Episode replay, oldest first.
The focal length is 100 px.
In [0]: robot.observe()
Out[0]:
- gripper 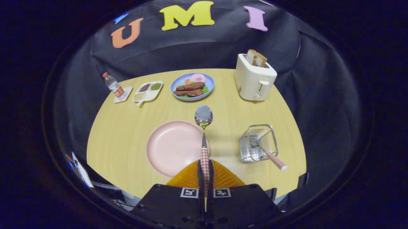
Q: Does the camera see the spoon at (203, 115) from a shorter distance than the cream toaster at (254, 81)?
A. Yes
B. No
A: A. Yes
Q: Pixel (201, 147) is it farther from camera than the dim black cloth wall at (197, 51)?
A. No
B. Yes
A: A. No
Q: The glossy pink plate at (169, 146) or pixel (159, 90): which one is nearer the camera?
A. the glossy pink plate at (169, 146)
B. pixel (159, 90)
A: A. the glossy pink plate at (169, 146)
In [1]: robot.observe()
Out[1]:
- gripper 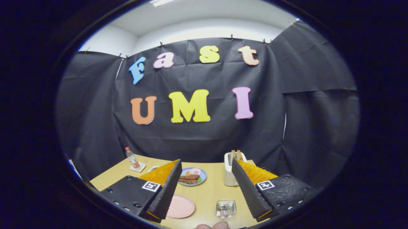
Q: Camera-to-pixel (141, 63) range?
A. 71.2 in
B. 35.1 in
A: B. 35.1 in
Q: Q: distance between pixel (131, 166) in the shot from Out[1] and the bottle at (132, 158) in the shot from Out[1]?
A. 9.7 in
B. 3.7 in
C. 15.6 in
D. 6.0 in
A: D. 6.0 in
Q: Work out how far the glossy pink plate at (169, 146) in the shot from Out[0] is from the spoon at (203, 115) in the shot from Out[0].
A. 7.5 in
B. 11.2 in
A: A. 7.5 in
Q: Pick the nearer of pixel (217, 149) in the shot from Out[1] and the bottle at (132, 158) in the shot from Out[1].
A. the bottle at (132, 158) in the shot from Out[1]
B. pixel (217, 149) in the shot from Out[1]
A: A. the bottle at (132, 158) in the shot from Out[1]
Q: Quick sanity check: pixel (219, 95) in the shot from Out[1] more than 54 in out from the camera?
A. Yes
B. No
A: B. No
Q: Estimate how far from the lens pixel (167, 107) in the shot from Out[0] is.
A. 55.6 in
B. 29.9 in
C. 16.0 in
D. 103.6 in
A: C. 16.0 in
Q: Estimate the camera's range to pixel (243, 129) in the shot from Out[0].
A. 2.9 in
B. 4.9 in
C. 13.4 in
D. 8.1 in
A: C. 13.4 in
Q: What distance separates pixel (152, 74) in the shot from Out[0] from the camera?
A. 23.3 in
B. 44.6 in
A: A. 23.3 in
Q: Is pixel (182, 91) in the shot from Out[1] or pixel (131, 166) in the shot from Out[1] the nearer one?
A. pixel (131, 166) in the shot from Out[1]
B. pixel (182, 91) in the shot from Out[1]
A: A. pixel (131, 166) in the shot from Out[1]
